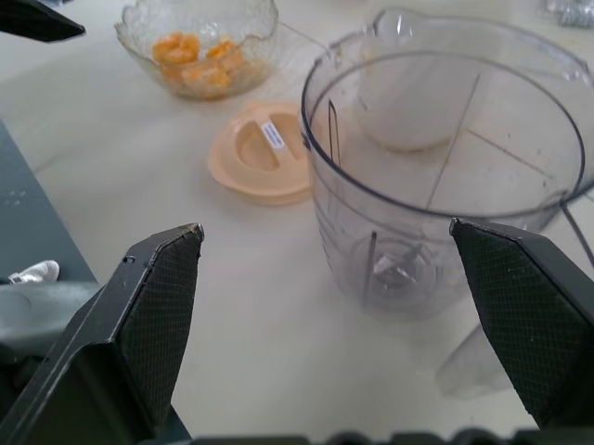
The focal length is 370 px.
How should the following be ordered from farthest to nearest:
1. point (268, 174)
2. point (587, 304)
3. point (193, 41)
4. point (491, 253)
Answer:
point (193, 41) > point (268, 174) > point (491, 253) > point (587, 304)

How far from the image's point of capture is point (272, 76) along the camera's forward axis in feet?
1.472

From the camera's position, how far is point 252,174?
33.5 centimetres

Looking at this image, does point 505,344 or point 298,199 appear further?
point 298,199

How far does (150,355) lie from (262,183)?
273mm

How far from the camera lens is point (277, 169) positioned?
1.124 ft

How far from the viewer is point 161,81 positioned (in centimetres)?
41.8

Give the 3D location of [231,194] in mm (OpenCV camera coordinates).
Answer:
(-56, -29, 353)

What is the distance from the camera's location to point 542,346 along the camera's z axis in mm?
66

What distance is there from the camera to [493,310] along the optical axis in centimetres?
8.2

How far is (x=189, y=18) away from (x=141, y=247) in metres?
0.483

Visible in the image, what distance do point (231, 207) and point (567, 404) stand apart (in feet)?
0.999

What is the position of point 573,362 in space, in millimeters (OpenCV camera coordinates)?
(47, 23, 60)

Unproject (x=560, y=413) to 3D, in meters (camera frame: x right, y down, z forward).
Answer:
(0.047, 0.033, 0.063)

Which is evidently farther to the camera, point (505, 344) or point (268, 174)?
point (268, 174)

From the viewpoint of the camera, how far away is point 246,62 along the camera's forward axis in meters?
0.397

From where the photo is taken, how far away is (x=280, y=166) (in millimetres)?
334

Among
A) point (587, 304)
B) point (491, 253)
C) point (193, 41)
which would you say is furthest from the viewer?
point (193, 41)

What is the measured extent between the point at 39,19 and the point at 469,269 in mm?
304

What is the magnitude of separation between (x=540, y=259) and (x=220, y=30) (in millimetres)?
506

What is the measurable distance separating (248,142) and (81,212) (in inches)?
7.11

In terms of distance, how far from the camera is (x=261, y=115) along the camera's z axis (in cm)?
37.3
